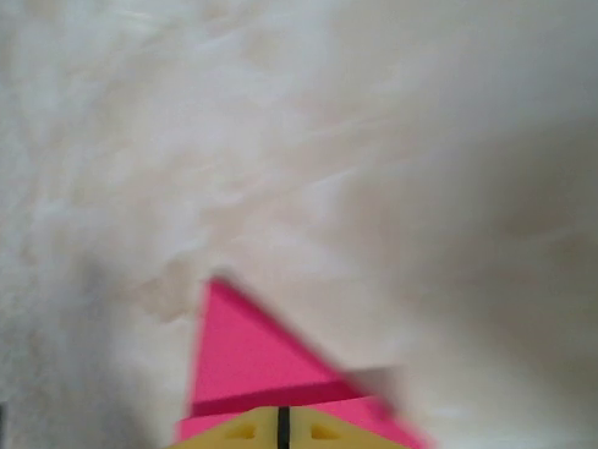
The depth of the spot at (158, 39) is 8 inches.
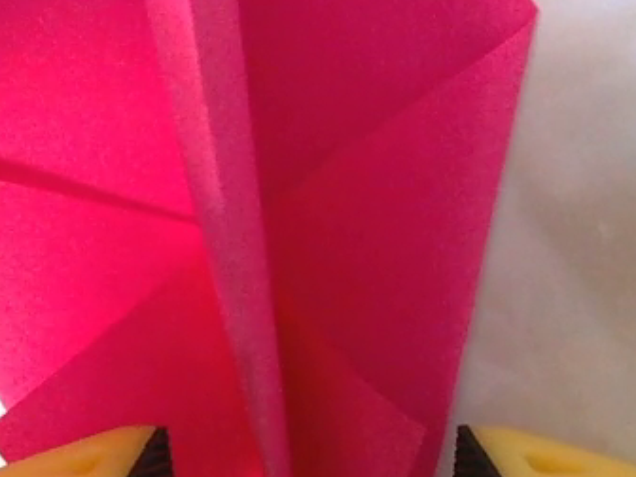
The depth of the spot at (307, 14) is 4 inches.
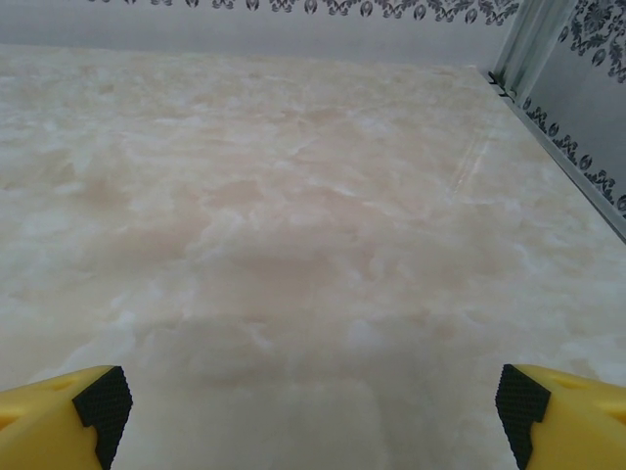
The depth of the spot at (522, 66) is 17 inches.
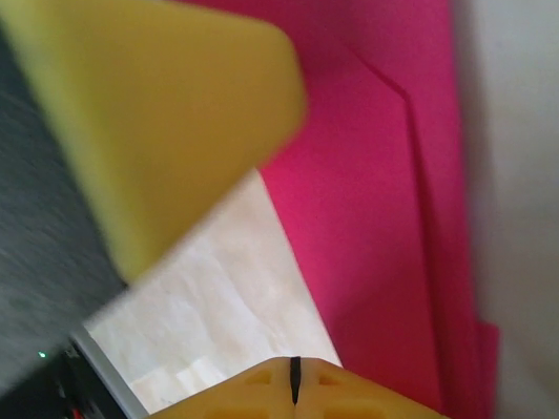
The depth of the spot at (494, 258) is 3 inches.
